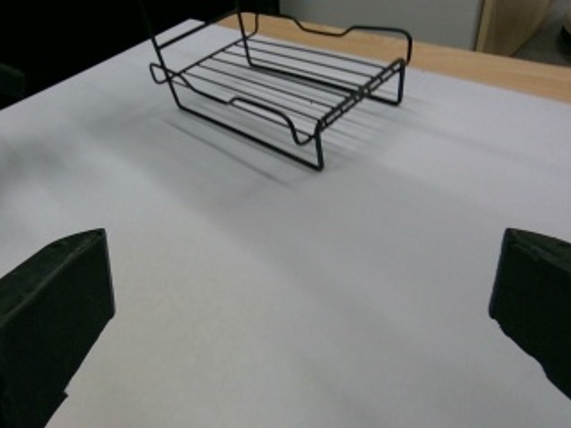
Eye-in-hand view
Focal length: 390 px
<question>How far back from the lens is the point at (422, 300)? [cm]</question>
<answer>About 21.0 centimeters.</answer>
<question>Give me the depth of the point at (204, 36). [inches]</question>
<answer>About 21.4 inches.</answer>
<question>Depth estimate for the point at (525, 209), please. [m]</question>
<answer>About 0.244 meters.</answer>
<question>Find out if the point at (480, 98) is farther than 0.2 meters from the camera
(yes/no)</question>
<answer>Yes.</answer>
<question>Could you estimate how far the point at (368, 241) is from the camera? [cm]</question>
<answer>About 24.4 centimeters.</answer>
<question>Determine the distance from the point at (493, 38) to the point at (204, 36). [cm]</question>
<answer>About 121.2 centimeters.</answer>
